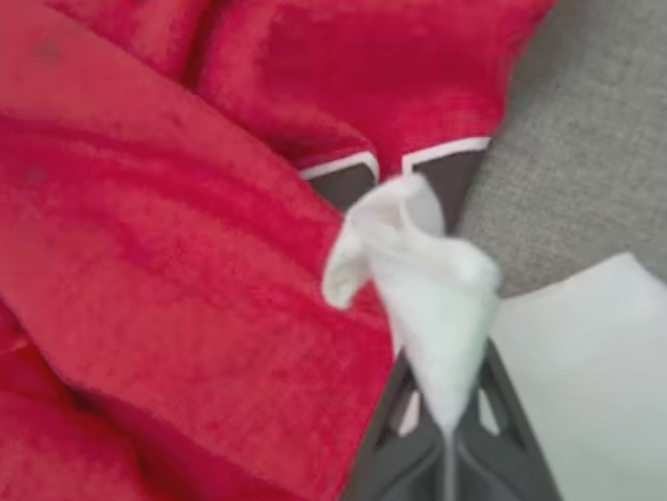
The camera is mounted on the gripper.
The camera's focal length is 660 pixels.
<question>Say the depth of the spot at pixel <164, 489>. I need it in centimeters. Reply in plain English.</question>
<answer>That's 13.6 cm.</answer>
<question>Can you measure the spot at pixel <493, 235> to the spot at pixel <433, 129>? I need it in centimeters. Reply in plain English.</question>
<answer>I get 2.8 cm.</answer>
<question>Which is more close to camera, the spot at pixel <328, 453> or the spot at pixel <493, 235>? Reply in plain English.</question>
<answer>The spot at pixel <328, 453>, by the look of it.</answer>
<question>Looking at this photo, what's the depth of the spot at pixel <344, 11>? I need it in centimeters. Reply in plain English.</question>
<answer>Approximately 14.6 cm.</answer>
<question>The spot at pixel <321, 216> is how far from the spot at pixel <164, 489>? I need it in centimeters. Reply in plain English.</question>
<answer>Estimated: 6.5 cm.</answer>
